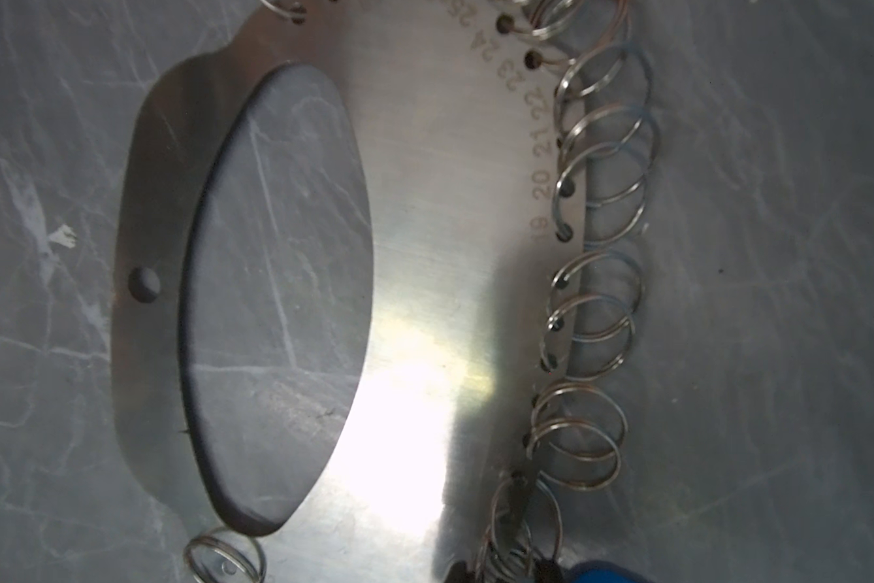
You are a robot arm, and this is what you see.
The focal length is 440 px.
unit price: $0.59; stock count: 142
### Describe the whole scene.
A flat silver metal piece with a large oval opening lies on a grey marble-patterned surface. Many thin metal rings hang from holes along its right edge, next to engraved numbers. Bright light reflects off the metal, and a bit of something blue shows at the bottom edge.

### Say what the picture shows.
The picture shows a flat, shiny metal piece with a large oval cutout, engraved numbers and wire rings through holes along its edge.

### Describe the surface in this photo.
It is a grey, marble-patterned surface with pale veins.

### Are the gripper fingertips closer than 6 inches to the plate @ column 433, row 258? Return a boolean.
True

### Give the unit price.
$0.59

